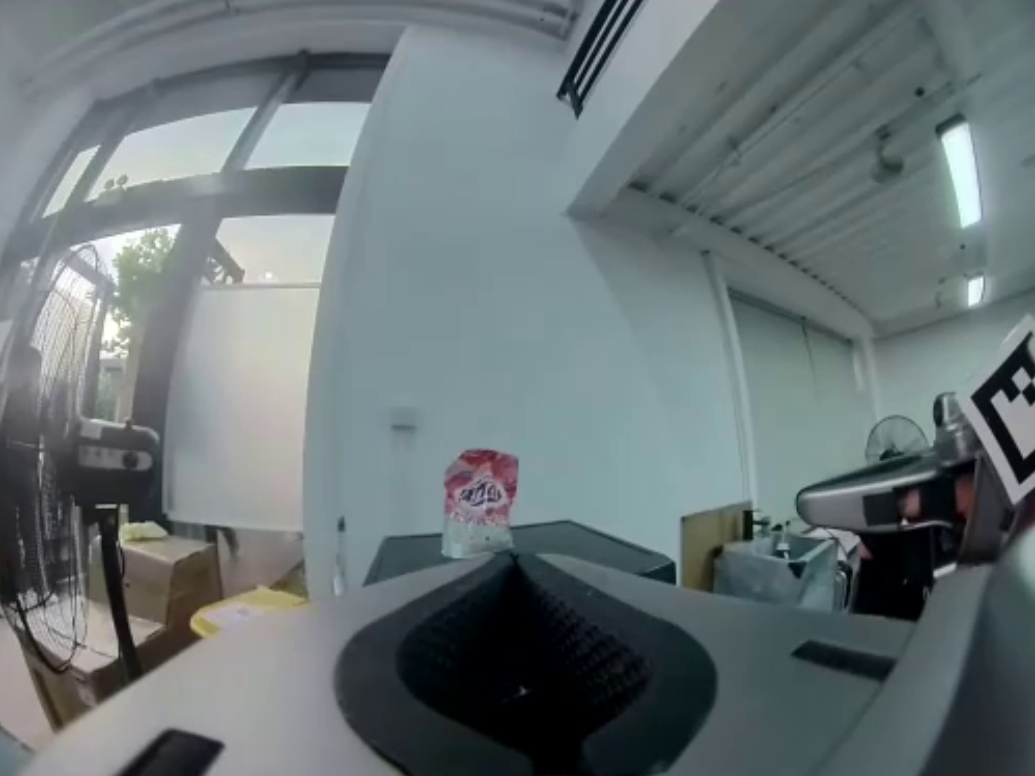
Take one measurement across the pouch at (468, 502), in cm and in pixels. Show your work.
Physical span ≈ 19.1 cm
Edge pixels: (443, 502), (514, 504)
Apparent span = √((514 - 443)² + (504 - 502)²) = 71 px
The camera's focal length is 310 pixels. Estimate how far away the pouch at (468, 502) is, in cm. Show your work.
Depth = focal length · physical span / apparent span = 310 · 19.1 / 71 = 83.4 cm
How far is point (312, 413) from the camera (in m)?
1.109
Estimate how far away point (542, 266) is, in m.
1.547
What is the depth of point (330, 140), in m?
1.674
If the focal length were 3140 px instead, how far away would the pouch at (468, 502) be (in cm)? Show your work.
Depth = focal length · physical span / apparent span = 3140 · 19.1 / 71 = 844.7 cm
